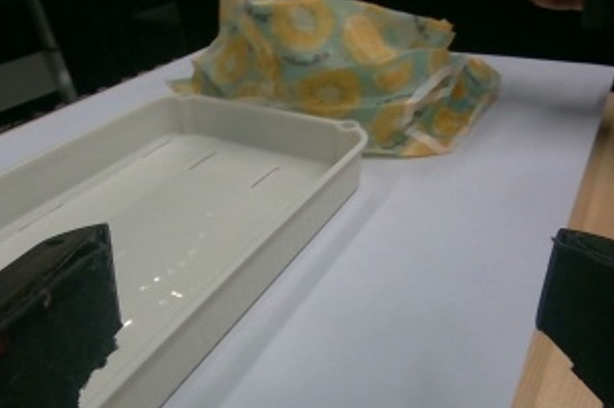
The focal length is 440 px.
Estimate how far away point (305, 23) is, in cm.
31.7
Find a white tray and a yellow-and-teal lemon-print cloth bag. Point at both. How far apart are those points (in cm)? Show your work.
White tray: at (213, 178), depth: about 34.4 cm
Yellow-and-teal lemon-print cloth bag: at (318, 53), depth: about 32.1 cm
Gap in the image plane: about 12.0 cm
Depth gap = 34.4 - 32.1 = 2.3 cm
Distance = sqrt(gap in the image plane^2 + depth gap^2) = sqrt(12.0^2 + 2.3^2) = 12.2 cm
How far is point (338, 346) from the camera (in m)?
0.216
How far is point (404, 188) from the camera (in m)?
0.319
